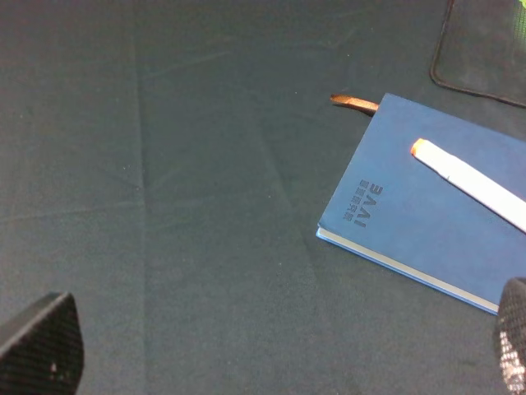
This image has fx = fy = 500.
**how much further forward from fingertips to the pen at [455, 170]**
26.4 centimeters

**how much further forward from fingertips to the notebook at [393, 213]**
24.4 centimeters

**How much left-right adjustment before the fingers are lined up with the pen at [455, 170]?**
14.4 centimeters right

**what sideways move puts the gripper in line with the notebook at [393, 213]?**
9.4 centimeters right

